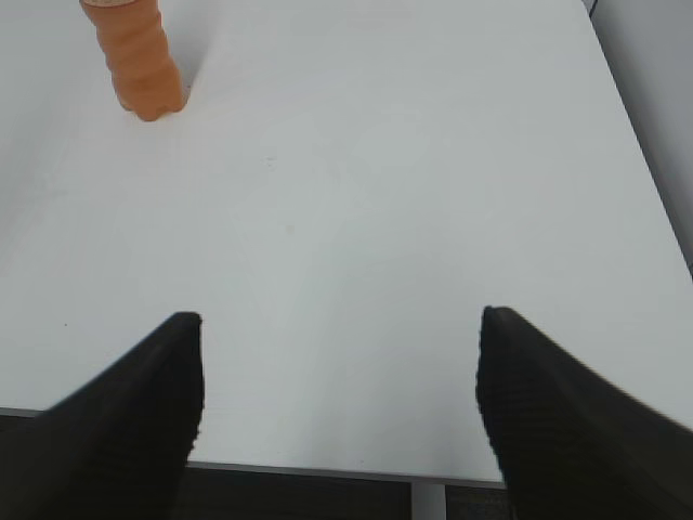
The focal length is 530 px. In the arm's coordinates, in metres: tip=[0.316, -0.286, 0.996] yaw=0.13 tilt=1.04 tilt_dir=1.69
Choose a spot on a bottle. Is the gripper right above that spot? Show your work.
Bottle: pixel (131, 35)
Spot straight below the gripper: (330, 516)
Error right in the picture ≈ -0.162 m
Error up in the picture ≈ 0.337 m
Picture right, in the arm's axes = (cos(yaw), sin(yaw)) = (cos(0.13), sin(0.13)) = (0.992, 0.130)
Picture up, in the arm's axes = (-sin(yaw), cos(yaw)) = (-0.130, 0.992)
Move = error right × picture right + error up × picture up = -0.162 × (0.992, 0.130) + 0.337 × (-0.130, 0.992) = (-0.205, 0.313) m
Goal = tip + move = (0.316, -0.286) + (-0.205, 0.313) = (0.111, 0.027) m
Length of the move = √((-0.205)² + 0.313²) = 0.374 m
Lined up (within 0.02 m)? 0.374 ≥ 0.02, so no
